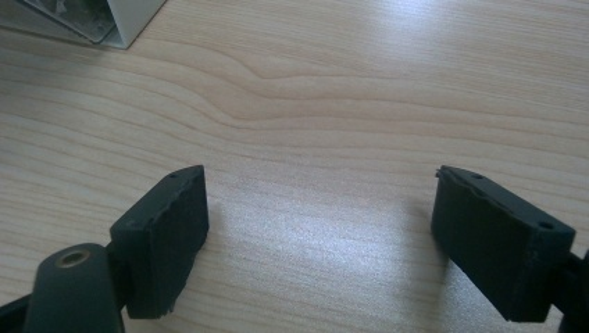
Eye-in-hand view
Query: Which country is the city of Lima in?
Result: Lima is in Peru.
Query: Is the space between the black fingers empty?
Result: Yes, nothing's there.
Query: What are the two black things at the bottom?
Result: They look like the fingers of a gripper.
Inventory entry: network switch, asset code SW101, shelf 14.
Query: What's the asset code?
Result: The asset code is SW101.
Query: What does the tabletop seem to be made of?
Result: Wood or wood-effect laminate.
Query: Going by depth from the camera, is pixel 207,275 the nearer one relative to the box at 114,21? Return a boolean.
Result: True
